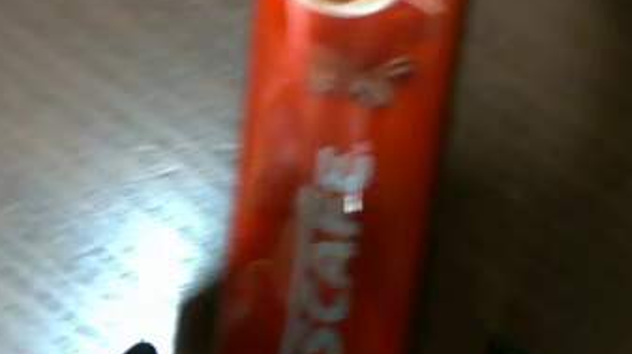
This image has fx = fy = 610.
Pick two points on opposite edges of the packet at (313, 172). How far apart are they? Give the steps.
Physical size ≈ 2.8 cm
Edges: (241, 163), (433, 188)
Size in the image = √((433 - 241)² + (188 - 163)²) = 194 px
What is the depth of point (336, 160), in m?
0.084
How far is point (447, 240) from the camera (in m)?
0.095
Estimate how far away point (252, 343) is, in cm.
8.9
